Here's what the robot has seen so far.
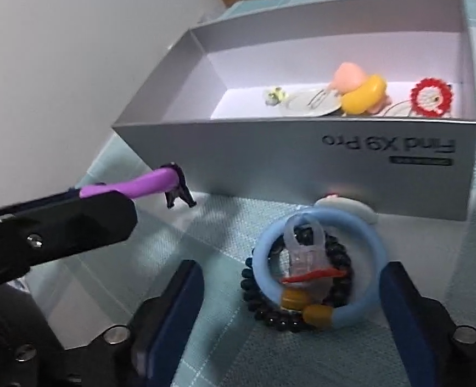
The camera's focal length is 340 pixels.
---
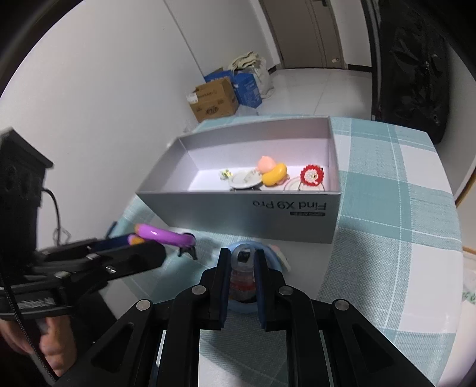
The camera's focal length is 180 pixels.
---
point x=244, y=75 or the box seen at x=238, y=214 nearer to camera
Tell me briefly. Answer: The box seen at x=238, y=214 is nearer the lens.
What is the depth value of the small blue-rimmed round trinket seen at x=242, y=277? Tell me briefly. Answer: Its depth is about 11.6 cm.
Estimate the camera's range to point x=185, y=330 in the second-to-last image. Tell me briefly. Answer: 9.5 cm, roughly.
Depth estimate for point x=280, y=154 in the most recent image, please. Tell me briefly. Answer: Somewhere near 19.3 cm.
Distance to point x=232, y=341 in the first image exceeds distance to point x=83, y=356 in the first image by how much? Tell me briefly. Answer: Roughly 7.6 cm farther from the camera.
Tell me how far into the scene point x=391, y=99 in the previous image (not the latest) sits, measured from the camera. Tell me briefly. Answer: The camera is 17.6 cm from point x=391, y=99 in the previous image (not the latest).
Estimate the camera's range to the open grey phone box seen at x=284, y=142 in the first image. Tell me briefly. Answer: Roughly 12.9 cm.
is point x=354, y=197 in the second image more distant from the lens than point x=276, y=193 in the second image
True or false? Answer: true
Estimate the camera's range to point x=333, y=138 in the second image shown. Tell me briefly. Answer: 11.9 cm, roughly.
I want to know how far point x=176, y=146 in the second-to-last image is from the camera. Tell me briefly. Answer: Point x=176, y=146 in the second-to-last image sits about 16.8 cm away.
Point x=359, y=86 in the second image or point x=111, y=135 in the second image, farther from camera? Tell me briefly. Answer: The farther one is point x=359, y=86 in the second image.
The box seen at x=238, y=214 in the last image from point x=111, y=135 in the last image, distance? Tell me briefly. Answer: Around 95.4 cm.
